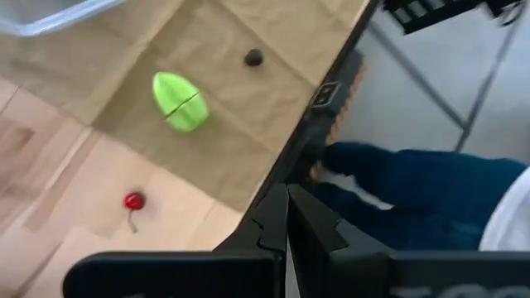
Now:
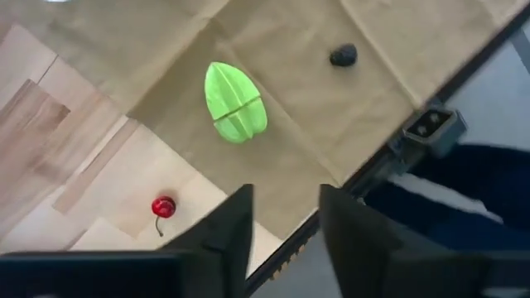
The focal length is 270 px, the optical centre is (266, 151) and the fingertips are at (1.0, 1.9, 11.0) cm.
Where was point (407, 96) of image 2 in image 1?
[306, 81]
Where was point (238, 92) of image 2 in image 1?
[181, 90]
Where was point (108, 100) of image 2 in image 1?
[71, 117]
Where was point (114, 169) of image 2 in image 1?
[83, 177]
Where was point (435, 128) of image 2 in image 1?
[328, 96]
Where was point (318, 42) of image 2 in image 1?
[233, 52]
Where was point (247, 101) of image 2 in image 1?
[190, 96]
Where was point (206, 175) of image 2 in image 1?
[167, 167]
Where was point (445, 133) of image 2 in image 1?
[335, 96]
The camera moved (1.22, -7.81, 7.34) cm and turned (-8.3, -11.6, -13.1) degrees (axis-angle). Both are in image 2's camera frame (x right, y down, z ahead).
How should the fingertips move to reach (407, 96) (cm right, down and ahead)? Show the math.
Match in image 1: (306, 81)
Lens distortion: small
Corrected for the turn = (306, 81) rotated by (8.3, 11.6, 13.1) degrees = (389, 51)
Disparity in y = 51 - 96 = -45 px
Pixels from centre = 51 - 151 = -100 px
Depth = (focal length * move down - pixels from centre * move ahead) / disparity = (270 * (-7.81) - (-100) * 7.34) / (-45) = (-2108.7 - (-734)) / (-45) = -1374.7 / (-45) = 30.5 cm
Right of the camera ~ 16.2 cm
Down from the camera ~ -6.3 cm
Offset = (right, down, depth) - fingertips = (16.2, -6.3, 30.5) - (1.0, 1.9, 11.0) = (15.2, -8.2, 19.5) cm
Between the fingers? no
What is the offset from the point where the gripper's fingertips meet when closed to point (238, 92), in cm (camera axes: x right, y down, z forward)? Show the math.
Match in image 1: (181, 90)
Lens distortion: small
Corrected for the turn = (181, 90) rotated by (8.3, 11.6, 13.1) degrees = (256, 39)
Disparity in y = 39 - 92 = -53 px
Pixels from centre = 39 - 151 = -112 px
Depth = (focal length * move down - pixels from centre * move ahead) / disparity = (270 * (-7.81) - (-112) * 7.34) / (-53) = (-2108.7 - (-822.08)) / (-53) = -1286.62 / (-53) = 24.3 cm
Right of the camera = (x - centre x) * depth / focal length = (238 - 266) * 24.3 / 270 = -2.5 cm
Down from the camera = (y - centre y) * depth / focal length = (92 - 151) * 24.3 / 270 = -5.3 cm
Offset = (right, down, depth) - fingertips = (-2.5, -5.3, 24.3) - (1.0, 1.9, 11.0) = (-3.5, -7.2, 13.3) cm
Between the fingers? no
